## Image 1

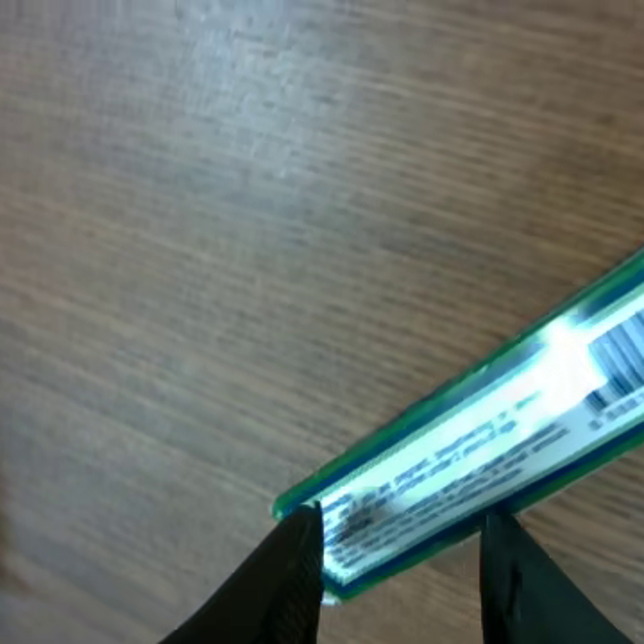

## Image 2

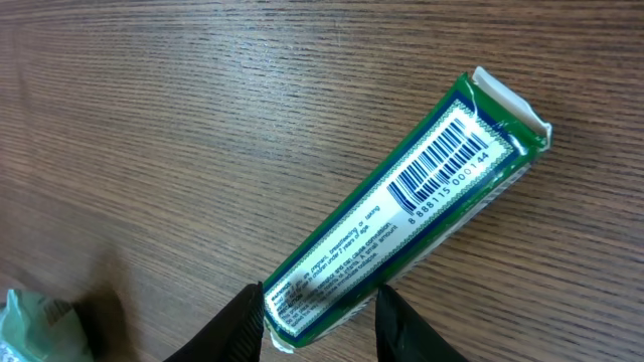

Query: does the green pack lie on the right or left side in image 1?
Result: right
